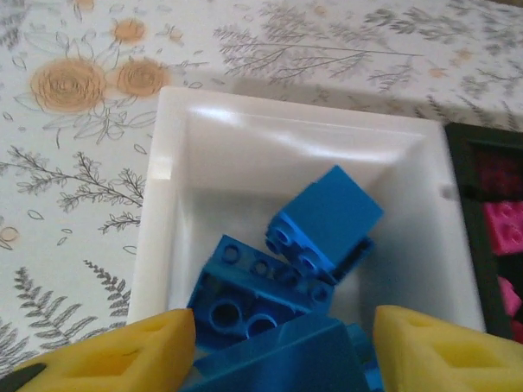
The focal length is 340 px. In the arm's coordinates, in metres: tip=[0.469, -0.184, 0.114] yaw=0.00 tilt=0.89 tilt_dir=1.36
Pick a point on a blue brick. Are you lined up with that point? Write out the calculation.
Blue brick: at (277, 369)
Where the gripper would land, going straight down: (286, 324)
Error right in the picture ≈ -0.006 m
Error up in the picture ≈ -0.010 m
Picture right, in the arm's axes = (cos(yaw), sin(yaw)) = (cos(0.00), sin(0.00)) = (1.000, 0.000)
Picture up, in the arm's axes = (-sin(yaw), cos(yaw)) = (0.000, 1.000)
Move = error right × picture right + error up × picture up = -0.006 × (1.000, 0.000) + (-0.010) × (0.000, 1.000) = (-0.006, -0.010) m
Target = tip + move = (0.469, -0.184) + (-0.006, -0.010) = (0.463, -0.194) m
Distance to move = √((-0.006)² + (-0.010)²) = 0.012 m
Lined up (within 0.02 m)? 0.012 < 0.02, so yes
